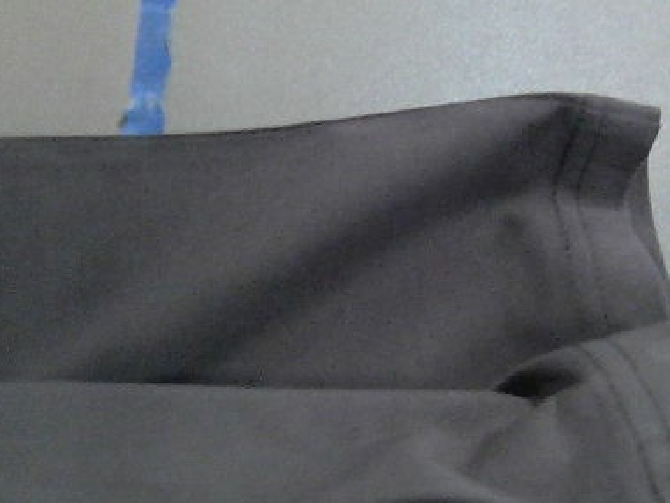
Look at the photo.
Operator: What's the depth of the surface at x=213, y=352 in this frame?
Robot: 7.7 in.
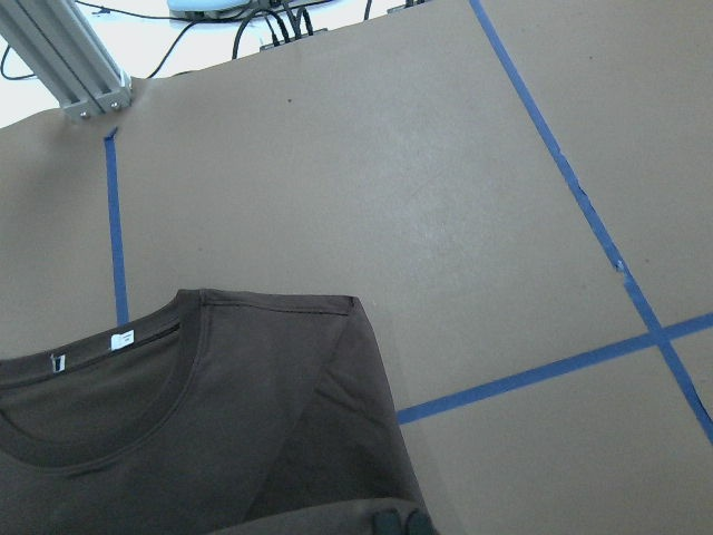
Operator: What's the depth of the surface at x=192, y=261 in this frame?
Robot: 17.6 in.
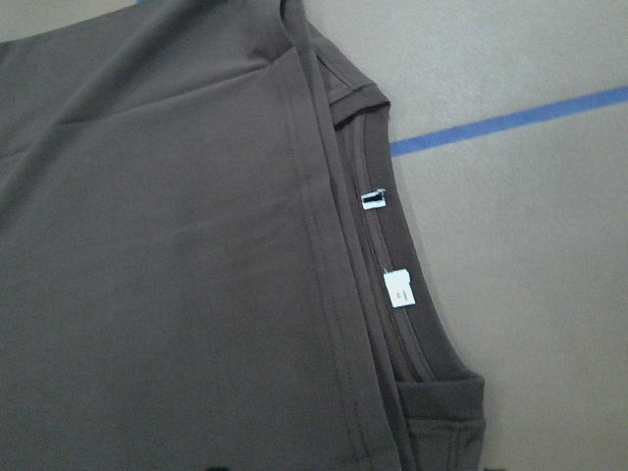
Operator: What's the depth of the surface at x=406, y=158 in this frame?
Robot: 10.7 in.
